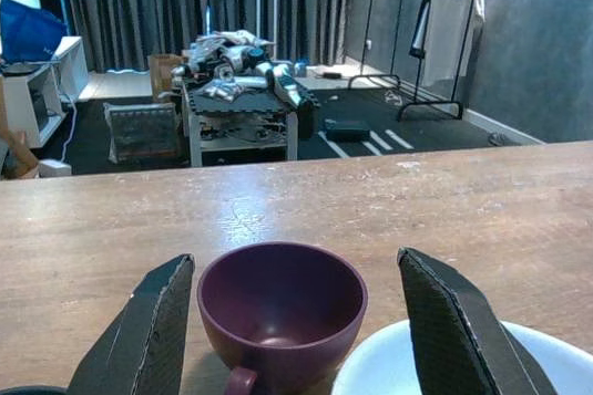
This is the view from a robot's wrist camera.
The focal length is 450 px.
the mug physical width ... 9 cm.
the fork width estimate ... Not found.
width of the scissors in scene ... Not in frame.
